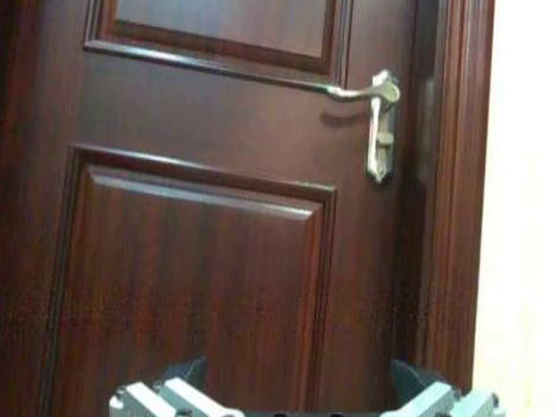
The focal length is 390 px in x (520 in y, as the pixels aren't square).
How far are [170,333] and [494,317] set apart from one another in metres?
0.488

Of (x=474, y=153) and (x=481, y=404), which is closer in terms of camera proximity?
(x=481, y=404)

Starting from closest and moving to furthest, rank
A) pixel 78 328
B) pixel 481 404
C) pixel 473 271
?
1. pixel 481 404
2. pixel 473 271
3. pixel 78 328

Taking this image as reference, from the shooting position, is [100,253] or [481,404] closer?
[481,404]

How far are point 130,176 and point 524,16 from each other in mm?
642

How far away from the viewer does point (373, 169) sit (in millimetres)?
643

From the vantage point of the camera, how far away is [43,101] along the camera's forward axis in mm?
640

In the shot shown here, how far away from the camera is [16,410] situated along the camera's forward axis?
1.929 feet

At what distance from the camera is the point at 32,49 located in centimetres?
64.8

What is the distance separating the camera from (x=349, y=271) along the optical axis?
63.3 cm

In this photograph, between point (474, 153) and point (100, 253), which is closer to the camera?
point (474, 153)

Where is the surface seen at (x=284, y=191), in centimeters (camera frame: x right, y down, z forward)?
(1.2, -2.1, 64.4)

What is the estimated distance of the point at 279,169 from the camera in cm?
64.8

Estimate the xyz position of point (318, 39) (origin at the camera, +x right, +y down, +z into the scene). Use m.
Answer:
(0.071, -0.217, 0.675)

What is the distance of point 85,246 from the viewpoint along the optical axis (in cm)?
62.1

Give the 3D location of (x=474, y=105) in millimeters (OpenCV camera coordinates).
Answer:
(281, -110, 551)

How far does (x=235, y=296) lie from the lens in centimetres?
62.4

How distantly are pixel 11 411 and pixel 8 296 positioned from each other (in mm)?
135

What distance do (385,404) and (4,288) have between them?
0.620 metres

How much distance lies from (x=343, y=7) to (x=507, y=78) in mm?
277

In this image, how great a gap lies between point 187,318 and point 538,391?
0.527 meters

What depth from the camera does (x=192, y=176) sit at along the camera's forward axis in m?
0.641

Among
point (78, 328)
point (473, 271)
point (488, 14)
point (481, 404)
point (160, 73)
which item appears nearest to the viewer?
point (481, 404)
